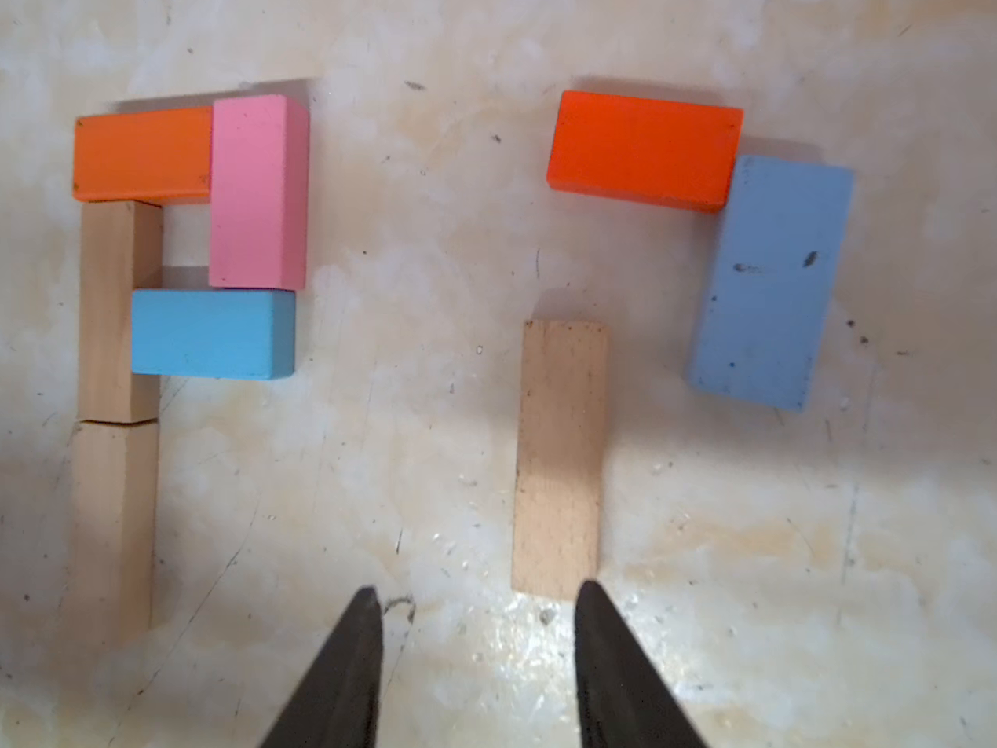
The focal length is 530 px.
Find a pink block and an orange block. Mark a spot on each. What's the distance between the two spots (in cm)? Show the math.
Pink block: pixel (261, 127), depth ≈ 17.7 cm
Orange block: pixel (633, 150), depth ≈ 15.1 cm
Gap in the image plane ≈ 11.7 cm
Depth gap = 17.7 − 15.1 = 2.6 cm
Straight-line distance = √(gap in the image plane² + depth gap²) = √(11.7² + 2.6²) = 12.0 cm
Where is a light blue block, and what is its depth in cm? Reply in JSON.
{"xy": [779, 232], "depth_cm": 14.0}
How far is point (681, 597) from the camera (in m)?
0.16
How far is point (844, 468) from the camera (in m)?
0.15
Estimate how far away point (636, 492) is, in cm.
16.1
